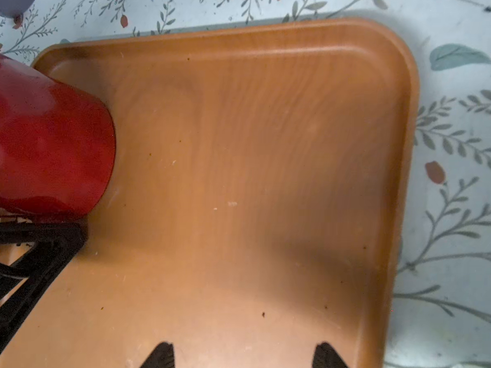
[request] To line up the gripper with the glossy red mug at <4, 130>, which way, left or right, should the gripper be moved in the camera's view?
[reply] left
[request] Moving the glossy red mug at <4, 130> which way, right or left, would make it less off-centre in the picture?
[reply] right
